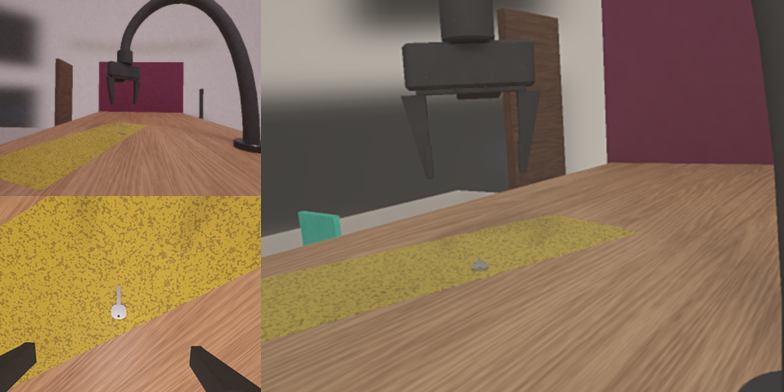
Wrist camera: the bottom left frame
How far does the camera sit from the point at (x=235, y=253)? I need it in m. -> 0.206 meters.
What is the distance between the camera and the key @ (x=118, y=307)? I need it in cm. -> 21.6 centimeters.
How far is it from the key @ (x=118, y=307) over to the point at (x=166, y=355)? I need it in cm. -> 10.6 centimeters.
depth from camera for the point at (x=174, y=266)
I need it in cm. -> 20.9 centimeters.
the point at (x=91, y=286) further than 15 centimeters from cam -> Yes.
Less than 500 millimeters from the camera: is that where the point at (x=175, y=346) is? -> Yes.
